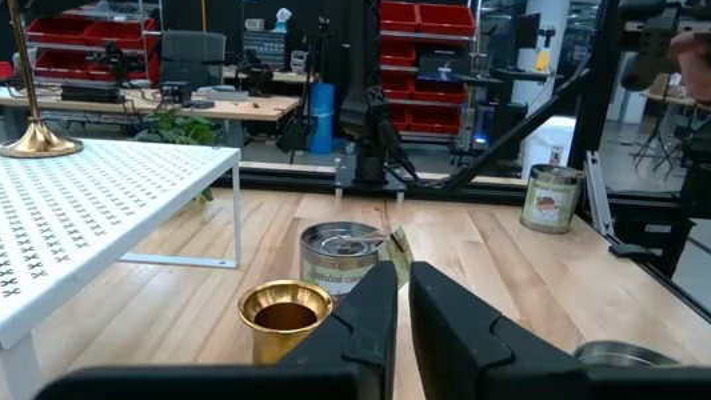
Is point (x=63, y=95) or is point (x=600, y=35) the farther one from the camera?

point (x=63, y=95)

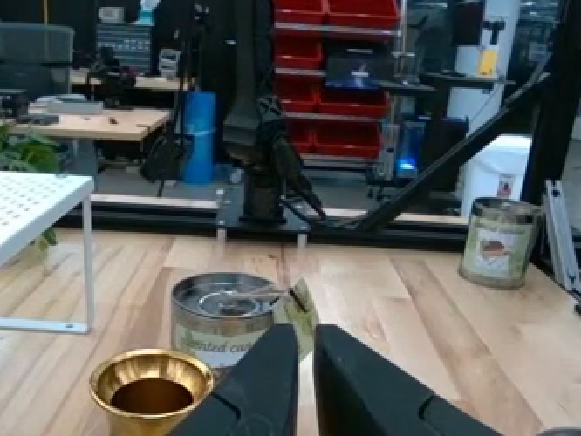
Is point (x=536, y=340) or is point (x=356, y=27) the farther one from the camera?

point (x=356, y=27)

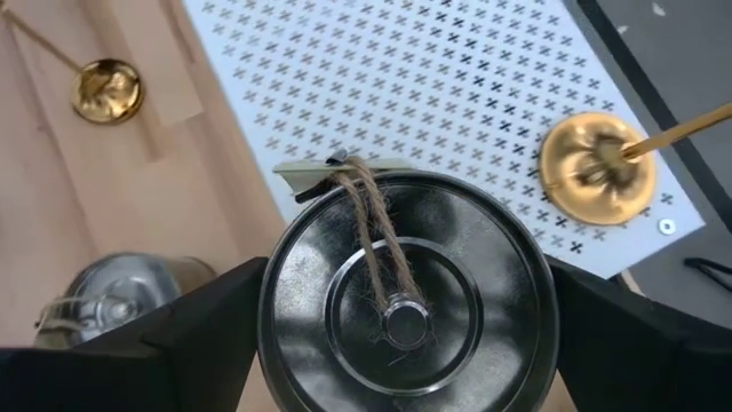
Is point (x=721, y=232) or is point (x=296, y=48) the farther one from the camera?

point (x=721, y=232)

